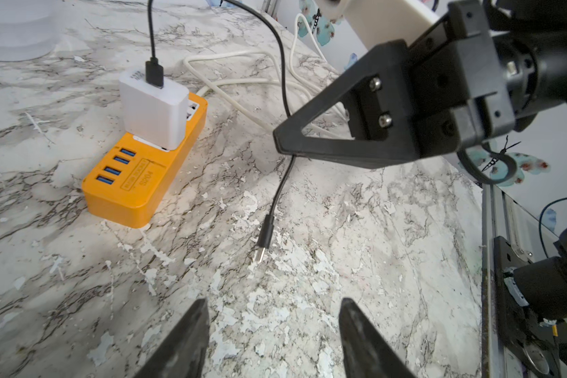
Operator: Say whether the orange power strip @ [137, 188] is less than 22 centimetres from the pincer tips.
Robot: Yes
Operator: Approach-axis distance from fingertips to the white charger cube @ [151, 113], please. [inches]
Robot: 5.2 inches
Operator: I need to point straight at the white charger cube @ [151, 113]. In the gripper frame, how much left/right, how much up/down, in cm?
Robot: Left: 10.0 centimetres, then up: 4.5 centimetres
